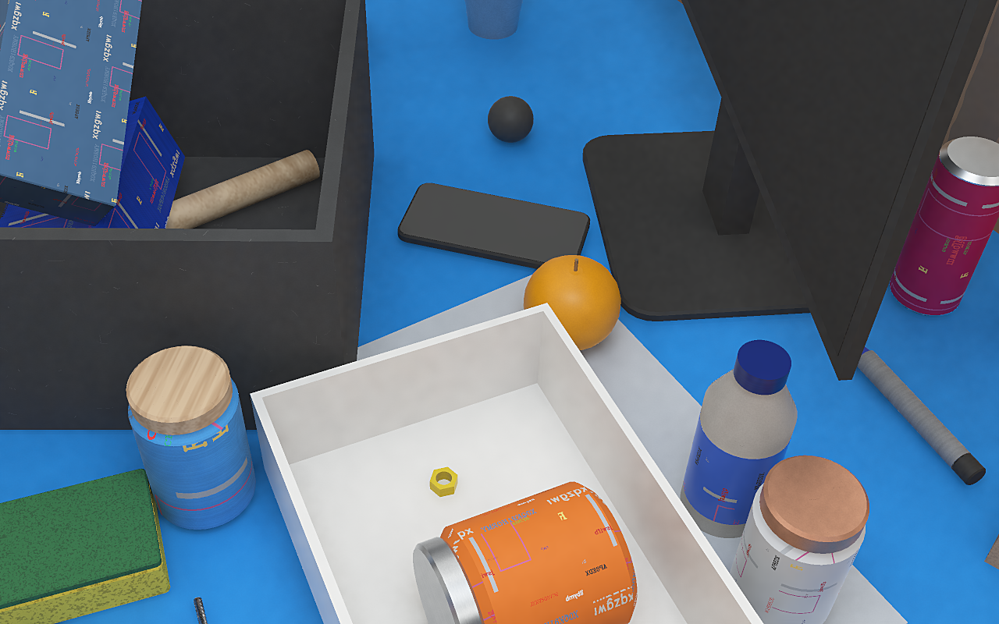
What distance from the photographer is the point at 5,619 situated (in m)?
0.643

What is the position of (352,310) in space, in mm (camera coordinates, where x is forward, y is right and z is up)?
(774, -100, 1)

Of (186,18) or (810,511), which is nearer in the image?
(810,511)

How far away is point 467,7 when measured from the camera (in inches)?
43.26

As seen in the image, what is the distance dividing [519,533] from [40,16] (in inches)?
18.16

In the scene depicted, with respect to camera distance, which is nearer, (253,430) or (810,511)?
(810,511)

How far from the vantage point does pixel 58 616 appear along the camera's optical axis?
658 millimetres

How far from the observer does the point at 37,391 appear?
0.731 metres

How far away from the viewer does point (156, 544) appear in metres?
0.661

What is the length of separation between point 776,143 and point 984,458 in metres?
0.258

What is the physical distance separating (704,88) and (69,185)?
0.589 metres

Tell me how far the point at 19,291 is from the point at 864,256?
1.569 ft

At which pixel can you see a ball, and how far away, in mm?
(510, 119), 967 mm

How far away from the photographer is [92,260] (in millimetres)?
651

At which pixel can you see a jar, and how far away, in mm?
(801, 540), 600 mm

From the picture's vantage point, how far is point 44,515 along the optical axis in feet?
2.208

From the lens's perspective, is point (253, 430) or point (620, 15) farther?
point (620, 15)

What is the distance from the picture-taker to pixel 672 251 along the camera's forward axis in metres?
0.890

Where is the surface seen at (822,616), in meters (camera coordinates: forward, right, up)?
(0.656, 0.185, -0.175)
